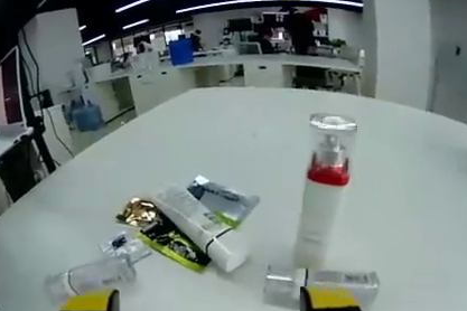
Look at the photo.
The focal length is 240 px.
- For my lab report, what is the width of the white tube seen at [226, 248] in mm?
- Approx. 41 mm.
